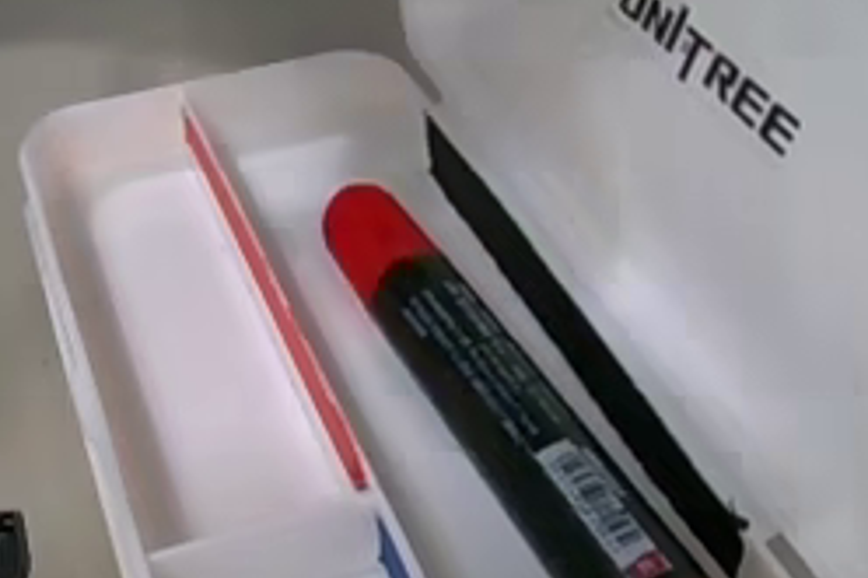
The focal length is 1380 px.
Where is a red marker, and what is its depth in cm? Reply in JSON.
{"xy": [621, 565], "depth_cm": 17.5}
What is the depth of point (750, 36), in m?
0.177
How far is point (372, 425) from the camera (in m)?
0.217
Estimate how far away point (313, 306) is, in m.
0.237
